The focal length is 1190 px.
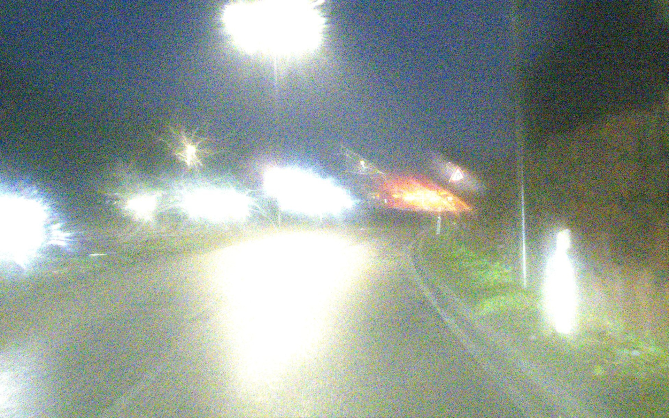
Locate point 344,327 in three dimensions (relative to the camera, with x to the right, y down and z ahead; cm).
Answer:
(14, 144, 1407)

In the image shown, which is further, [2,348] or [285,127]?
[285,127]

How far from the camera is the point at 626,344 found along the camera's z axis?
414 inches

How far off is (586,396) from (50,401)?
13.0ft

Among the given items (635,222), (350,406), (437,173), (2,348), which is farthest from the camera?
(437,173)

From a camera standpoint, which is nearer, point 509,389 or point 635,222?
point 509,389

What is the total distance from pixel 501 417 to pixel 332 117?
4523 cm

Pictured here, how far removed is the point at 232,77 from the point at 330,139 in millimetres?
5133

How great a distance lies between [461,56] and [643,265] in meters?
42.2

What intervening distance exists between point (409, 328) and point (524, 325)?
6.38 ft

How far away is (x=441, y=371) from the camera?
10573mm

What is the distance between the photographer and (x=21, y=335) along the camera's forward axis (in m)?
13.2

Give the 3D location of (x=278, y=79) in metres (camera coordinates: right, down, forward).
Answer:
(-2.38, -5.54, 53.11)

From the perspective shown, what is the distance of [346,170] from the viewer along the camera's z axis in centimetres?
5346

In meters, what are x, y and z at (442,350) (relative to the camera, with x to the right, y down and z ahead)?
(1.11, 1.46, 12.06)

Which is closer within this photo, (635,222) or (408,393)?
(408,393)

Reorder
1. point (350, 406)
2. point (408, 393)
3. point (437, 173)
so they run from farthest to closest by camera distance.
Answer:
1. point (437, 173)
2. point (408, 393)
3. point (350, 406)

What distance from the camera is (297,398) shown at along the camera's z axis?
918cm

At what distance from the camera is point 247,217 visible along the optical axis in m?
53.4

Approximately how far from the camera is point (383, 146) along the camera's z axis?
175 feet

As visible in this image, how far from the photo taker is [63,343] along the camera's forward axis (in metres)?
12.5

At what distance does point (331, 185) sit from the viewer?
5347 cm

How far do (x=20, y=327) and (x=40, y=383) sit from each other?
14.8 feet
